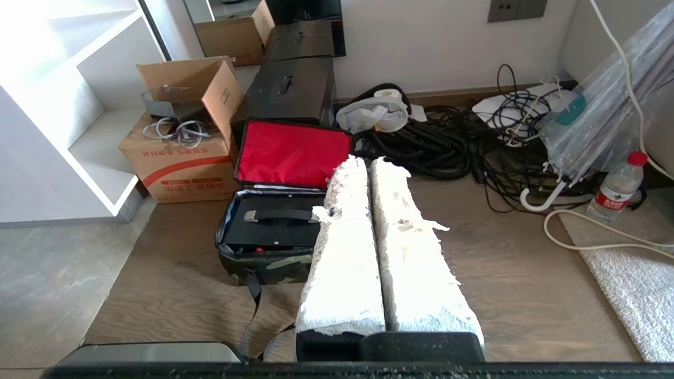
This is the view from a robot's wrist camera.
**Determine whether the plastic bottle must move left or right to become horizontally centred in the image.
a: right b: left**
b

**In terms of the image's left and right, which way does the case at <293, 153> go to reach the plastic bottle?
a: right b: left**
a

